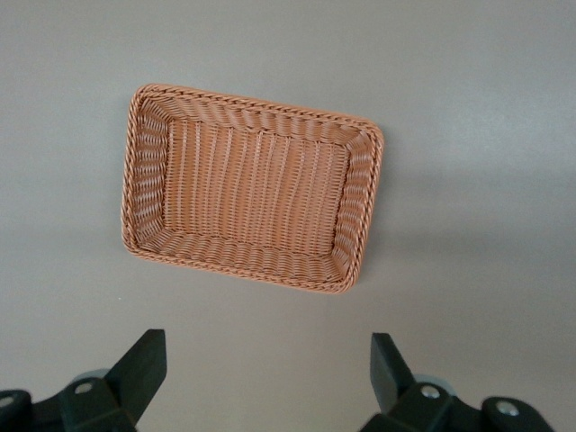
How wide does the brown basket at 248,188 measure in m? Number only.
0.244
What is the maximum extent of the brown basket at 248,188 in m? Number only.
0.345
